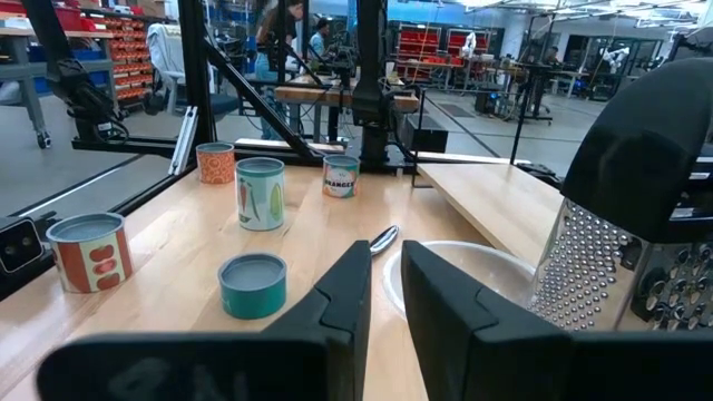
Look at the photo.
- What distance is the surface at (490,166) from the camera at?
- 68.4 centimeters
- Note to self: check how much farther the surface at (132,55) is from the camera than the surface at (269,72).
- 165.3 centimeters
- Distance of the surface at (671,222) from the lens?
- 14.8 centimeters
- What distance is there between the surface at (132,55) and the surface at (284,382)?
- 464.5 centimeters
- Say the depth of the surface at (153,307).
- 33.8 centimeters
- Distance of the surface at (284,382) from camera < 7.1 centimeters? Answer yes or no.
- Yes
